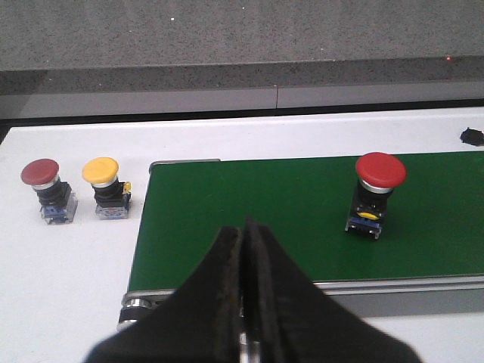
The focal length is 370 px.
Query: Bucketing x into two bins where bin 0 is the right half, which does the yellow button located at (100,170) fall in, column 0 or column 1?
Result: Column 1.
Query: In a mirrored copy of this image, which would be further left, the yellow button located at (100,170) or the red button located at (380,169)?
Result: The red button.
Query: If this image were rotated 180 degrees, which side of the red button located at (380,169) would the gripper be on, left or right?
Result: Right.
